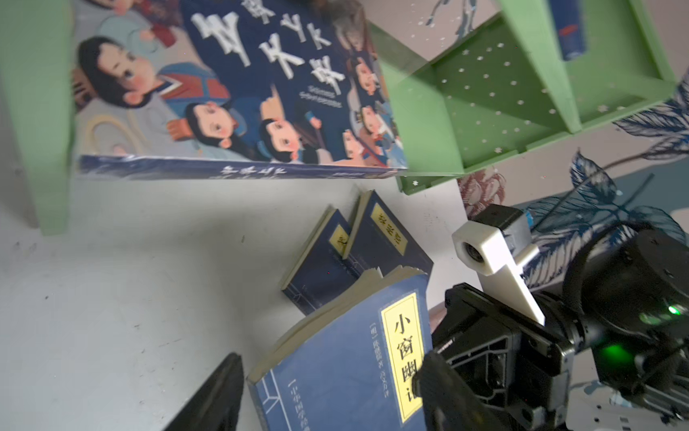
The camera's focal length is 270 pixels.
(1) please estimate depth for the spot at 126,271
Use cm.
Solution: Roughly 20.9 cm from the viewpoint.
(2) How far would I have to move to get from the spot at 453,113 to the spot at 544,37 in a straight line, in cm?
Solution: 39.3 cm
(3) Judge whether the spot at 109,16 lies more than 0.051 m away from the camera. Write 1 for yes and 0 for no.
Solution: 1
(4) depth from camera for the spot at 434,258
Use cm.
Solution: Somewhere near 58.6 cm.
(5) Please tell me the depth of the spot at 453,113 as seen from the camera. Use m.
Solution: The spot at 453,113 sits about 0.481 m away.
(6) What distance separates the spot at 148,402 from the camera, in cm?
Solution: About 19.9 cm from the camera.
